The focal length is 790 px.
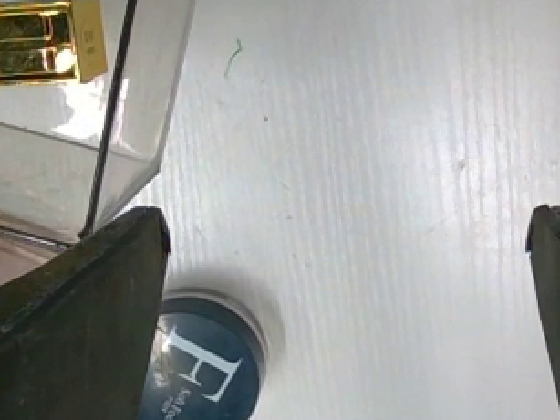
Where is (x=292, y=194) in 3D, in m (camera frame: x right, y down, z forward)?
(0.006, -0.007, 0.341)

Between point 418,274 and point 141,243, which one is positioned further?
point 418,274

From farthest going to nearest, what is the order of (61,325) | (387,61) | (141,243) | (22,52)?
1. (387,61)
2. (22,52)
3. (141,243)
4. (61,325)

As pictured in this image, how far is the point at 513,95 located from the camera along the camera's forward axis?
0.317 metres

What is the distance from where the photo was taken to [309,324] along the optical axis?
35.8 centimetres

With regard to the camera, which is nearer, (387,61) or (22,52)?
(22,52)

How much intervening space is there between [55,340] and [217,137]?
0.242m

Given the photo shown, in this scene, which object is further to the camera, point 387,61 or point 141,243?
point 387,61

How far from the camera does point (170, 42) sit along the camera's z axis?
1.053 feet

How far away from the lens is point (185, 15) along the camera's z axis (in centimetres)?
31.8

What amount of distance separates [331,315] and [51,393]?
0.263 metres

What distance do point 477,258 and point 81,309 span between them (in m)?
0.258

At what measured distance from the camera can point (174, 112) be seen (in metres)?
0.335

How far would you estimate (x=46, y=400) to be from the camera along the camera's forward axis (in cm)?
9.7

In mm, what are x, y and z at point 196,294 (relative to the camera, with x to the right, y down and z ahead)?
(-36, 36, 357)

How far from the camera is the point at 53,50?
0.710 ft

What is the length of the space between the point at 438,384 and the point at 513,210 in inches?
3.43

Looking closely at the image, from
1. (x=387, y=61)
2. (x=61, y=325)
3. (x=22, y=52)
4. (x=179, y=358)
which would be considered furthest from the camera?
(x=179, y=358)

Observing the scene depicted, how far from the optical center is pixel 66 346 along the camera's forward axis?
10.2 centimetres

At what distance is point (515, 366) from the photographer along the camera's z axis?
13.90 inches

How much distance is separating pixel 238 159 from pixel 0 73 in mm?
134

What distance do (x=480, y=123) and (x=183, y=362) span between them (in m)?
0.159

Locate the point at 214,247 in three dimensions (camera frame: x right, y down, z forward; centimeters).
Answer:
(-2.8, 1.6, 35.2)
